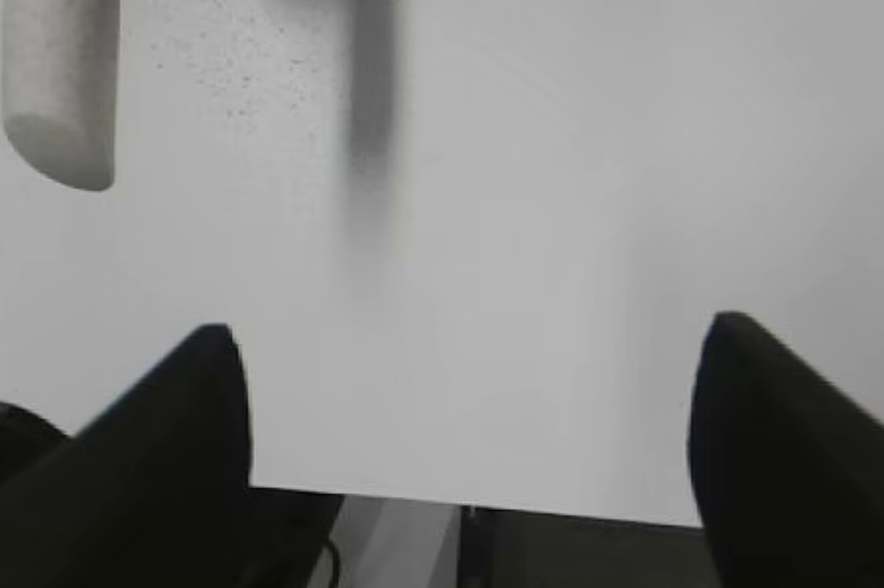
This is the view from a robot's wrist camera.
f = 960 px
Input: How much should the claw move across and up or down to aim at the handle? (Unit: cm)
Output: left by 7.9, then up by 2.6
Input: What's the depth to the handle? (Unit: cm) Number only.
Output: 19.1
